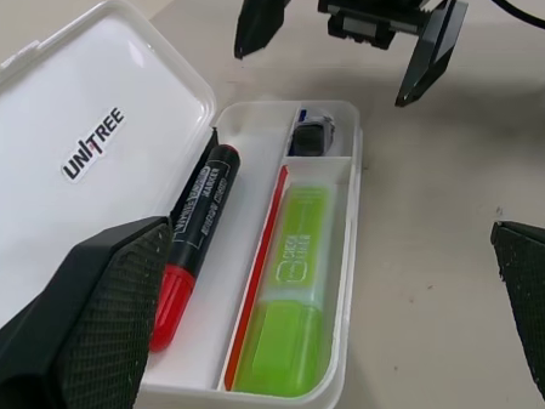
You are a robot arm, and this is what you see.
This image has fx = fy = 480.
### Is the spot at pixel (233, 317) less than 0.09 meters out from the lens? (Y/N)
N.

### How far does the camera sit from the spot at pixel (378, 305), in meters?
About 0.201 meters.

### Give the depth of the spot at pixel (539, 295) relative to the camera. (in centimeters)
About 8.2 centimeters.

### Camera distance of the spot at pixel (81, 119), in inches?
About 8.7 inches.

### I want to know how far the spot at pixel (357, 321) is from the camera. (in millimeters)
About 197 millimeters.

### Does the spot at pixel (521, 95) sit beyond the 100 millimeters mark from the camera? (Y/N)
Y.

